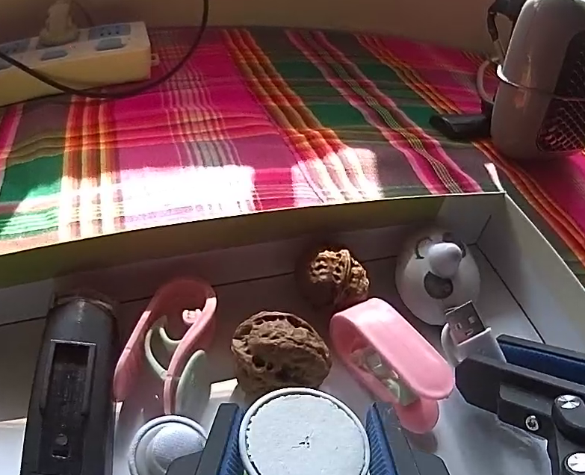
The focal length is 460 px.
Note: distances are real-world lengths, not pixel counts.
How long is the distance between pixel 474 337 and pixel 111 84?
283 millimetres

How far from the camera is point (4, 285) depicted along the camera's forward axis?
13.7 centimetres

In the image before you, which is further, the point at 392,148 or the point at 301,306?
the point at 392,148

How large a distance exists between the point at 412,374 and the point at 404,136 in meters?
0.203

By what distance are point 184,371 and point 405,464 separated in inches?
2.92

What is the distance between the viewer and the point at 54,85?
273 millimetres

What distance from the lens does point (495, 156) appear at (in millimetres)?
312

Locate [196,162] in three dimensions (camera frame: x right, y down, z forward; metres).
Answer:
(-0.051, -0.041, 0.241)

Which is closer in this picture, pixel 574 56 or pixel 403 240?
pixel 403 240

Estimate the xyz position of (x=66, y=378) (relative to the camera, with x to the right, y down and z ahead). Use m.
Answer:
(-0.067, 0.039, 0.118)

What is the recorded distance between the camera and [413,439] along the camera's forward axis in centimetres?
14.3

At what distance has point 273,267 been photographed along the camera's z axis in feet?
0.586

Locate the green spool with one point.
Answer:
[296,464]

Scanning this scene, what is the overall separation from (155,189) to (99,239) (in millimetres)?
79

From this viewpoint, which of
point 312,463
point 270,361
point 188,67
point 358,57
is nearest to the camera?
point 312,463

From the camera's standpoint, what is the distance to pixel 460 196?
0.192 m

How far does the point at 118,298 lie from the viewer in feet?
0.519

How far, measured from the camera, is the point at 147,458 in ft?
0.358
